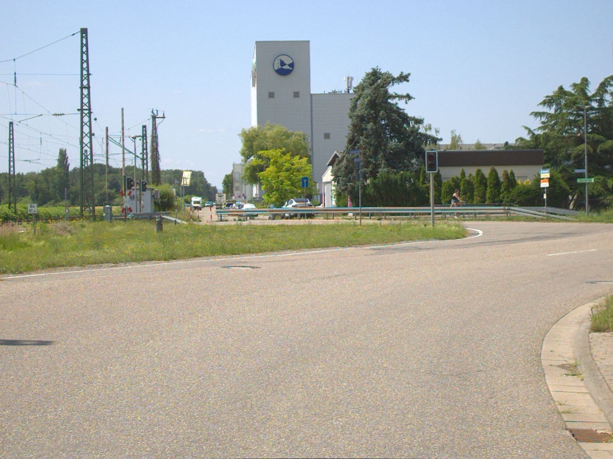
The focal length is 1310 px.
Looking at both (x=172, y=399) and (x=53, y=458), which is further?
(x=172, y=399)

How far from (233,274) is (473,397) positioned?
13.1 metres

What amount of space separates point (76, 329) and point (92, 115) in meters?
60.5

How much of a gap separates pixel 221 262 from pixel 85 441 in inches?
707

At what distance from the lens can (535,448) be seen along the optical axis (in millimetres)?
7977

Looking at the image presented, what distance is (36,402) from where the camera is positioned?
9.48 meters

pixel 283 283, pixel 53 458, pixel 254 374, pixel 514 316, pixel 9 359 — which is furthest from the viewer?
pixel 283 283

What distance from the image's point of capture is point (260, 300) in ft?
58.7

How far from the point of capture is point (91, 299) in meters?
17.8

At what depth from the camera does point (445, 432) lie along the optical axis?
8.45 metres

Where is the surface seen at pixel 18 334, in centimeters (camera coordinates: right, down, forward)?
(-297, 108, 1359)

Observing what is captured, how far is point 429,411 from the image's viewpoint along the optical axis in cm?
920

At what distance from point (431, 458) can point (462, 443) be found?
525 millimetres

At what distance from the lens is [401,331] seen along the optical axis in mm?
14149

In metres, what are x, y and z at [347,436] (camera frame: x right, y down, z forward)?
(0.26, 1.29, 8.23)

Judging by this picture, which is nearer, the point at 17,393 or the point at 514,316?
the point at 17,393

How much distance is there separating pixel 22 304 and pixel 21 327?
263cm

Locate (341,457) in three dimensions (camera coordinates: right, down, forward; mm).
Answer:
(206, 1319, 7643)

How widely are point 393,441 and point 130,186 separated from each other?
216 ft

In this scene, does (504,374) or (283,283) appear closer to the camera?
(504,374)

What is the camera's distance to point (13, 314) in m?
15.7

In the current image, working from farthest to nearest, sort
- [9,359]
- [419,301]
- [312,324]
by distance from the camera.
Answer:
1. [419,301]
2. [312,324]
3. [9,359]

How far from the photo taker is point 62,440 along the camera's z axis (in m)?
8.10
